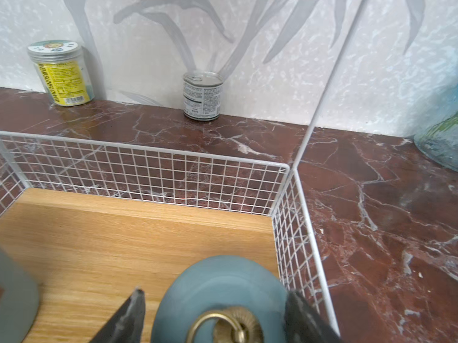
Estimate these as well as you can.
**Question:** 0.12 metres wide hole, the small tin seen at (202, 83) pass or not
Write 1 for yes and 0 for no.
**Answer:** 1

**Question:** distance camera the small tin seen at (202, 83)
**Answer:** roughly 36.3 centimetres

